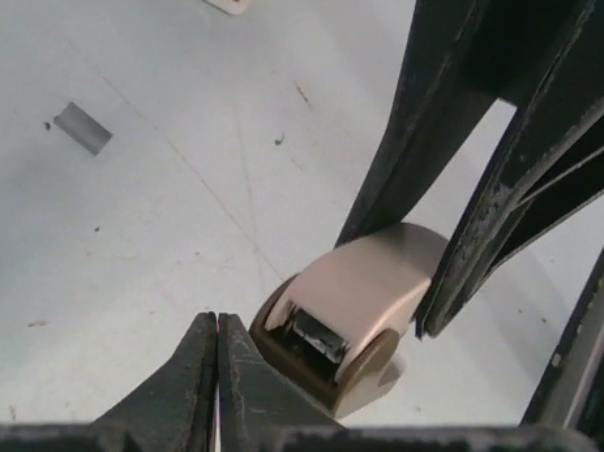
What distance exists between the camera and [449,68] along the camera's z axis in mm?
141

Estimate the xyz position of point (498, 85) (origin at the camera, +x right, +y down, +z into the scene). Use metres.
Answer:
(0.056, -0.040, 0.174)

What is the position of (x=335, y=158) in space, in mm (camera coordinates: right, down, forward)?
(21, -44, 379)

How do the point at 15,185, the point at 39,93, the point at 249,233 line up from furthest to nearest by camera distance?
1. the point at 249,233
2. the point at 39,93
3. the point at 15,185

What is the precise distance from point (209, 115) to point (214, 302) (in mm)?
112

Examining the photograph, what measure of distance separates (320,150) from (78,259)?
182 millimetres

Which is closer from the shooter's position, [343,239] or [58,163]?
[343,239]

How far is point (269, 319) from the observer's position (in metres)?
0.130

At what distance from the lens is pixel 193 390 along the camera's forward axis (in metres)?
0.089

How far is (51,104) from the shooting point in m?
0.263

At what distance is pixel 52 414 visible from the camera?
212mm

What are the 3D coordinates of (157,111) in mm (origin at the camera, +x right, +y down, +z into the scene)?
(-79, -62, 301)

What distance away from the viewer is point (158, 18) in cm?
32.7

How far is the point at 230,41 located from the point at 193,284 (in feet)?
0.548

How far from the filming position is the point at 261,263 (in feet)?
1.012

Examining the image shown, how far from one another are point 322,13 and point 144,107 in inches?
7.43

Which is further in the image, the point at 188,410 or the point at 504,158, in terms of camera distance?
the point at 504,158

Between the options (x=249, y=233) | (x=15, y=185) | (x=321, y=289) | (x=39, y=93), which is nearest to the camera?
(x=321, y=289)

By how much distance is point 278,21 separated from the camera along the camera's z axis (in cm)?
39.4

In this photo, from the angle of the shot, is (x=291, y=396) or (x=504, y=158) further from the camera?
(x=504, y=158)

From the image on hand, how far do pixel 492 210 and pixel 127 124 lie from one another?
0.207 metres

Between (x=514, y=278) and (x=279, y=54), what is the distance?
0.814 feet

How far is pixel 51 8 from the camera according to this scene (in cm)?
28.3
